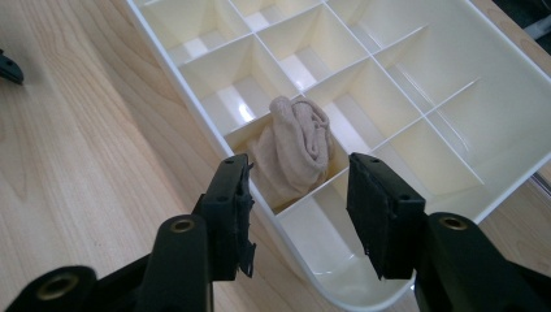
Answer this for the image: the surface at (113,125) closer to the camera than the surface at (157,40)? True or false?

false

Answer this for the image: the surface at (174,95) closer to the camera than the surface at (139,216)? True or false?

false

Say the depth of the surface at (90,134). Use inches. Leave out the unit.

8.3

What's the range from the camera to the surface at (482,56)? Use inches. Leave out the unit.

7.8

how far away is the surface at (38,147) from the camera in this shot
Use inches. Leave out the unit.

8.0

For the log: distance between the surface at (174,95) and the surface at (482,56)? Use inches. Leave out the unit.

9.1

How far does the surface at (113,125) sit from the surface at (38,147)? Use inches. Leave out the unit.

2.1

